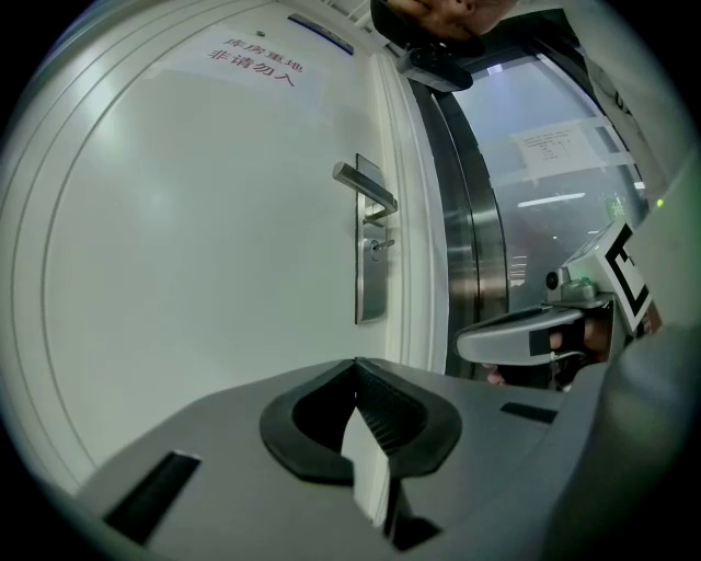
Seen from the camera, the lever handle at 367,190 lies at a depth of 8.3 inches.
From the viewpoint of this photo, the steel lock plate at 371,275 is 11.1 inches away.
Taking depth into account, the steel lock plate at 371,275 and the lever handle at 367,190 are 5.4 inches apart.
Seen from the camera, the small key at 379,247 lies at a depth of 11.6 inches.
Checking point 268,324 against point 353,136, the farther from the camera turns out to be point 353,136.
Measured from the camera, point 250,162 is 6.5 inches away.
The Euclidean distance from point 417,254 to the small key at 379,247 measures 3.9 inches.
